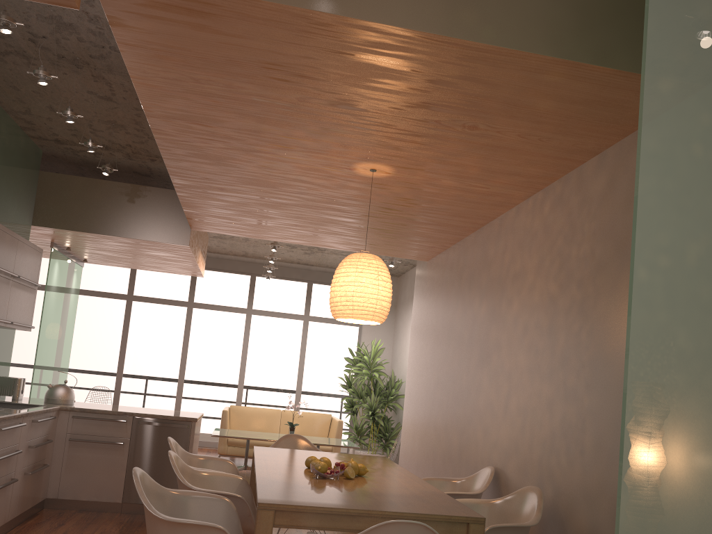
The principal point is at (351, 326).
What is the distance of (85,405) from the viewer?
232 inches

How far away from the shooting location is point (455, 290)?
577 centimetres

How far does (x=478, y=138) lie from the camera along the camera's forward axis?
346 centimetres

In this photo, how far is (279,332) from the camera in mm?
10940

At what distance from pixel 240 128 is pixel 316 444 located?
488cm

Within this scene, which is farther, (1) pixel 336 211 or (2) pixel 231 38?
(1) pixel 336 211

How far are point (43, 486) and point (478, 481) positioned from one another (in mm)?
3666

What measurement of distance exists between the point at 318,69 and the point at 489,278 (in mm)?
2575

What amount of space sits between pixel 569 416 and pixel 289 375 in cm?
778

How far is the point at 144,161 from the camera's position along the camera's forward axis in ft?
20.6

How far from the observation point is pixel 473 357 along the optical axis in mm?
5104

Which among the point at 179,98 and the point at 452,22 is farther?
the point at 179,98

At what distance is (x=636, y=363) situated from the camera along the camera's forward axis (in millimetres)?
1375

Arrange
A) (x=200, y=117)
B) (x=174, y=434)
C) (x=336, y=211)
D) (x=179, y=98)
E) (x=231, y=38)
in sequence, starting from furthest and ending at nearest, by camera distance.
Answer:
(x=174, y=434) > (x=336, y=211) > (x=200, y=117) > (x=179, y=98) > (x=231, y=38)

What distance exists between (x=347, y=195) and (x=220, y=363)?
21.6ft

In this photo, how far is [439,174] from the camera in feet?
13.4

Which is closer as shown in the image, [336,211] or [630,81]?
[630,81]

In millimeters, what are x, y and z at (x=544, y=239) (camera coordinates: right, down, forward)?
(1279, -576, 4061)

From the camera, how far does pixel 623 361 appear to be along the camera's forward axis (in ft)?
10.0

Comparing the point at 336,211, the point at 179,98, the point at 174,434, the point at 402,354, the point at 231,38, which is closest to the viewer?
the point at 231,38

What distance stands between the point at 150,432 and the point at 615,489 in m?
4.03

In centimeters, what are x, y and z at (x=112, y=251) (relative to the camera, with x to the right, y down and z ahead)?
(-282, -89, 723)

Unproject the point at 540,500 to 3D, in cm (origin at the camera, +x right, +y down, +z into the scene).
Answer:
(107, 98, 346)
